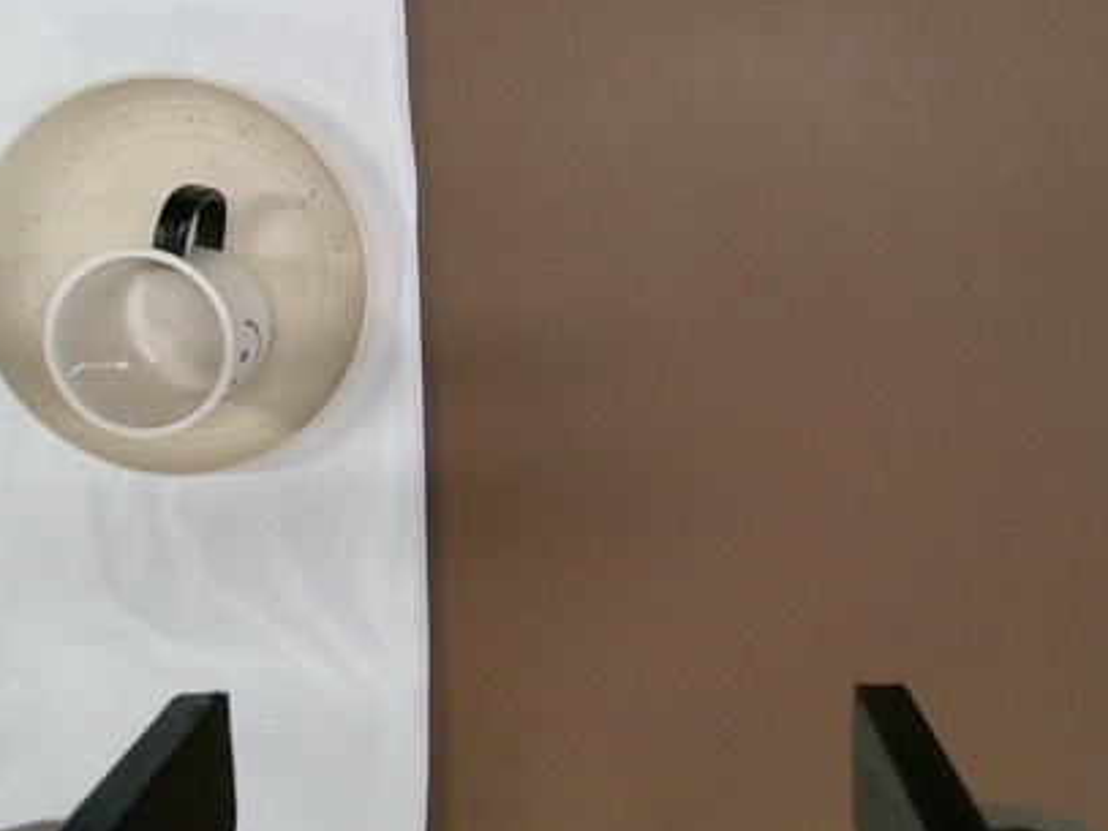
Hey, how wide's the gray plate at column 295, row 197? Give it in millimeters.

Probably around 228mm.

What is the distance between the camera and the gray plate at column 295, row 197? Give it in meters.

Maybe 0.601m.

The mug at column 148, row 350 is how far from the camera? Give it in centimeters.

I'd say 61.2cm.

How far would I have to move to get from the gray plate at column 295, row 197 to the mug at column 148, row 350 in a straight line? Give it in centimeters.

I'd say 12.6cm.

